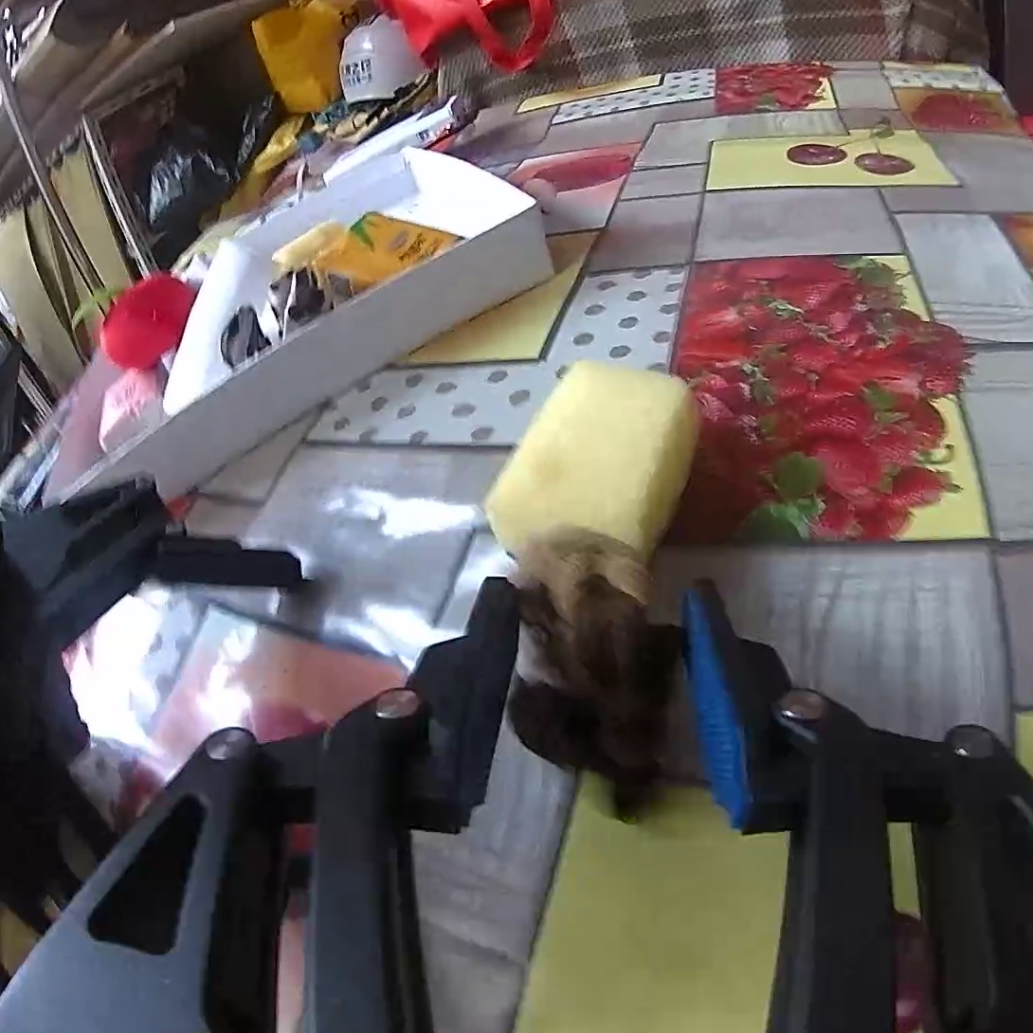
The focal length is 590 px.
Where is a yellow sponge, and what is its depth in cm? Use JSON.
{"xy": [603, 462], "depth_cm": 15.6}
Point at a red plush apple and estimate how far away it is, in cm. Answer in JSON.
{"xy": [144, 320], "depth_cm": 25.4}
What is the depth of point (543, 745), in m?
0.12
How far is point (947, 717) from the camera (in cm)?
11.0
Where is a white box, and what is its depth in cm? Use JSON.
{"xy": [502, 256], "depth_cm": 26.7}
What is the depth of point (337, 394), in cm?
25.9
